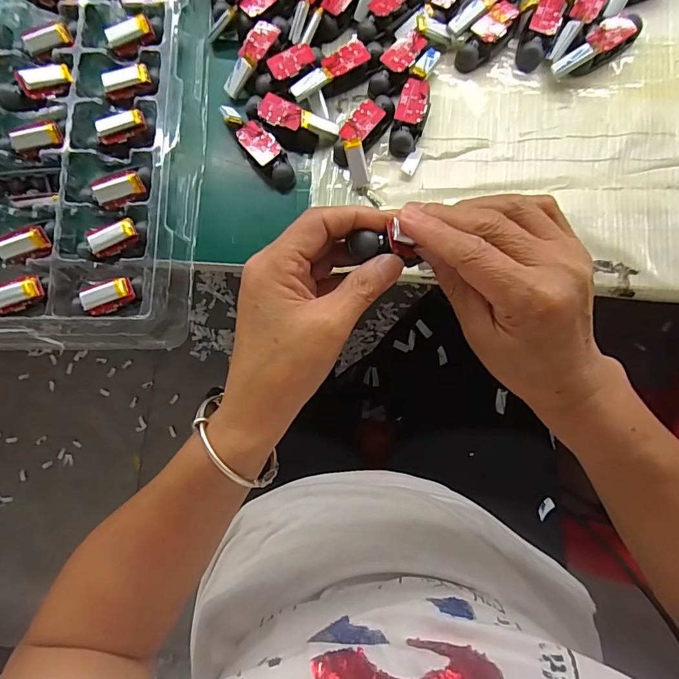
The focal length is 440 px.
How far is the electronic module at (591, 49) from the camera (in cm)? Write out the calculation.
Edges: (557, 78), (636, 14)
Real size ≈ 7.9 cm
Apparent size = √((636 − 557)² + (78 − 14)²) = 102 px
Distance from the camera = focal length × real size / apparent size = 440 × 7.9 / 102 = 34.1 cm
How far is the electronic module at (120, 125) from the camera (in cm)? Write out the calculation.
Edges: (96, 135), (145, 120)
Real size ≈ 3.9 cm
Apparent size = √((145 − 96)² + (135 − 120)²) = 51 px
Distance from the camera = focal length × real size / apparent size = 440 × 3.9 / 51 = 33.6 cm
